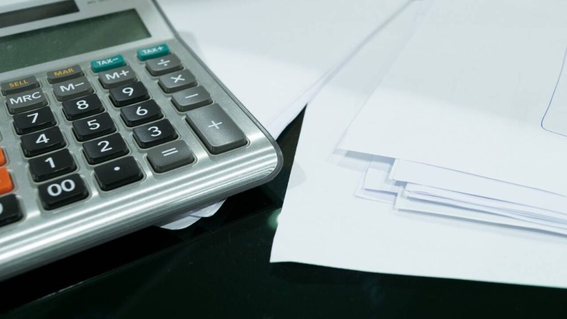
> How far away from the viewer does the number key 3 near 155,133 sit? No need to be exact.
about 247 mm
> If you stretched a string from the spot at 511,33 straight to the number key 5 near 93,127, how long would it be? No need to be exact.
about 177 mm
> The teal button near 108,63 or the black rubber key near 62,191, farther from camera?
the teal button
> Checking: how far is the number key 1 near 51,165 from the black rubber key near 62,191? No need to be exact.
about 11 mm
